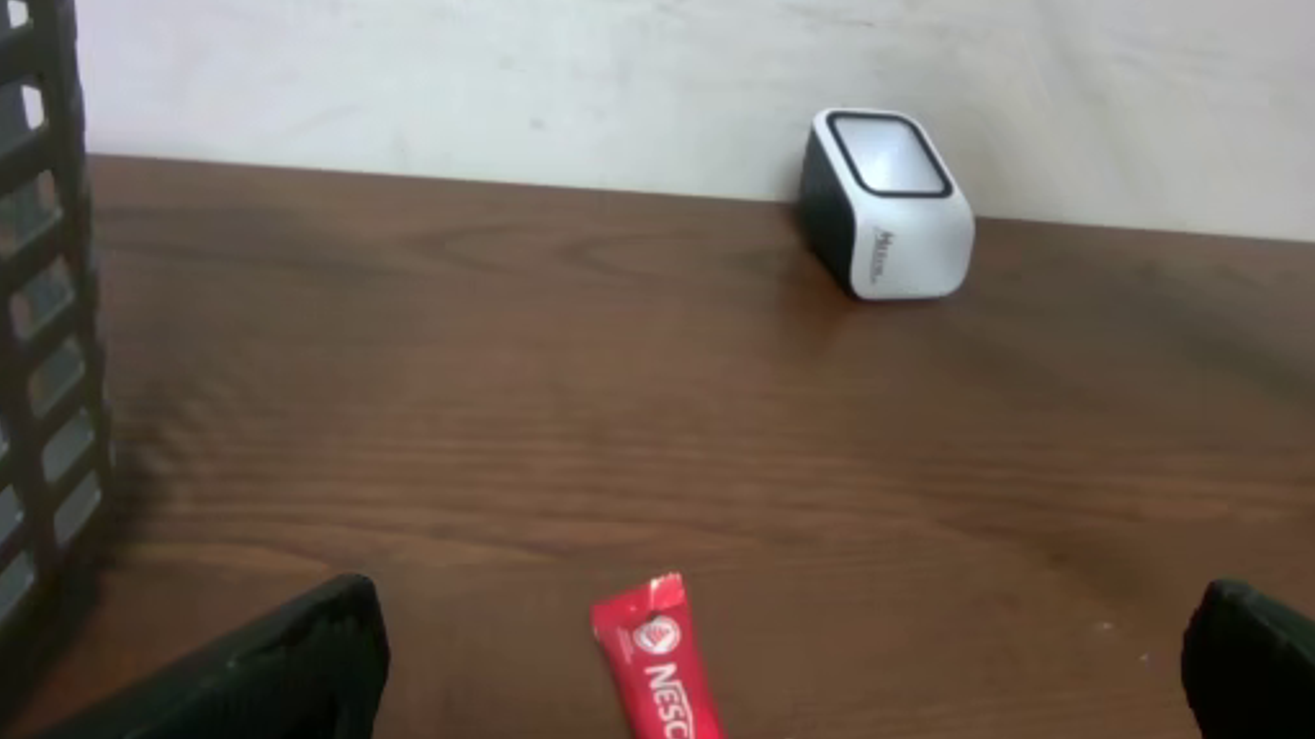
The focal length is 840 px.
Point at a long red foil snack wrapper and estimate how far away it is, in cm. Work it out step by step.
Position in the image: (639, 621)
Endpoints: (623, 705), (702, 682)
Apparent span = √((702 − 623)² + (705 − 682)²) = 82 px
Real span ≈ 2.6 cm
Depth = focal length × real span ÷ apparent span = 840 × 2.6 ÷ 82 = 26.6 cm
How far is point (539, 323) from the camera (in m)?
0.45
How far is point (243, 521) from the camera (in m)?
0.30
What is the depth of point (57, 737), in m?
0.06
